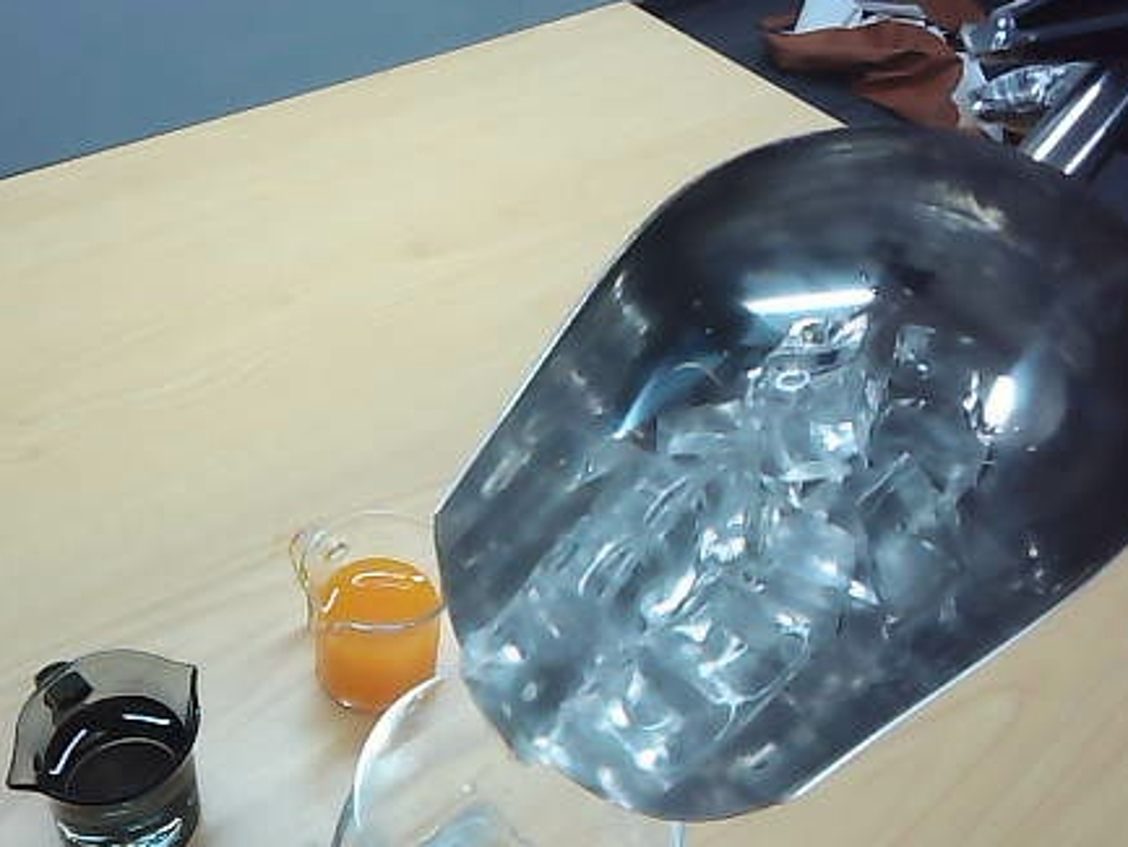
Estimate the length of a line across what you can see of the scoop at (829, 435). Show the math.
Actual size: about 16.6 cm
Endpoints: (508, 736), (1087, 195)
Size in the image = sqrt((1087 - 508)^2 + (736 - 195)^2) = 792 px
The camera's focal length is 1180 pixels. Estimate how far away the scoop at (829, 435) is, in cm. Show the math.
Depth = focal length * actual size / size in the image = 1180 * 16.6 / 792 = 24.7 cm
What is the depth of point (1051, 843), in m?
0.449
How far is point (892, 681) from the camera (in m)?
0.227
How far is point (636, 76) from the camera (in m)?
0.874
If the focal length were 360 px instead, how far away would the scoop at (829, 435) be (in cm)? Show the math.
Depth = focal length * actual size / size in the image = 360 * 16.6 / 792 = 7.5 cm
